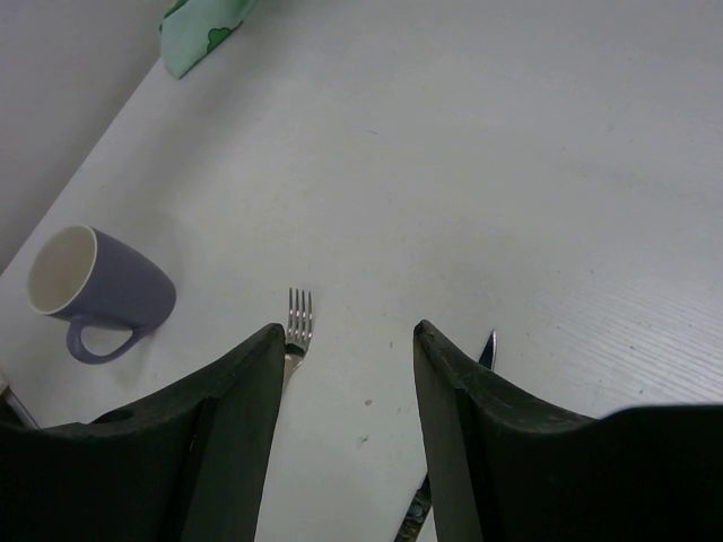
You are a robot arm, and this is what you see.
Prompt: If this image were split down the middle into two tiles, which tile would hold the mug, left or right?
Response: left

Prompt: To drop the mug out of the shot soonest, which way should the camera pan, left or right?
Response: right

